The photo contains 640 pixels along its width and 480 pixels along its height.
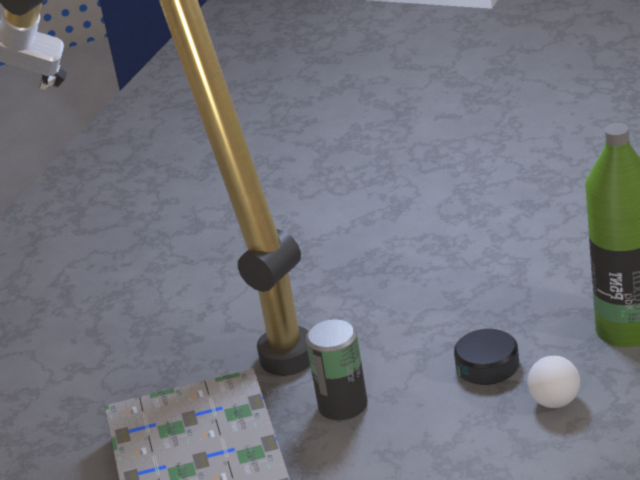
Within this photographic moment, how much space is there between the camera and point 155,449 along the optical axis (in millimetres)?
2333

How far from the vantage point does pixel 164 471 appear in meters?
2.295

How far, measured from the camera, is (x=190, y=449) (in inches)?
91.47

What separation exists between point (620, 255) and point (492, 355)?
0.213 m

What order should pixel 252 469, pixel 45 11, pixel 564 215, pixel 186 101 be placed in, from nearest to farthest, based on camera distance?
pixel 252 469 → pixel 564 215 → pixel 186 101 → pixel 45 11

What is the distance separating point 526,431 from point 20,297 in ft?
2.746

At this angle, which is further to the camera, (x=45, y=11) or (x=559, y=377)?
(x=45, y=11)

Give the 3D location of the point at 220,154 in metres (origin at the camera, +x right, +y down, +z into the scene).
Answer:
(-0.127, -0.109, 2.364)

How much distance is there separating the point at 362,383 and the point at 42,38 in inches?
24.75

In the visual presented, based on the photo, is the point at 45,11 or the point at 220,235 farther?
the point at 45,11

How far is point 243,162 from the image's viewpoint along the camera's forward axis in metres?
2.370

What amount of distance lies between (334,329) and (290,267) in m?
0.119

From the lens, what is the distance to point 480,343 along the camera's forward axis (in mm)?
2459

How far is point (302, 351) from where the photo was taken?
250.4cm

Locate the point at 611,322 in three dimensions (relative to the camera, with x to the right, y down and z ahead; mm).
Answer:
(385, 109, 2453)

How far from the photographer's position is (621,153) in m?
2.333

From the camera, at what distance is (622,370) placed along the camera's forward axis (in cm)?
242.6

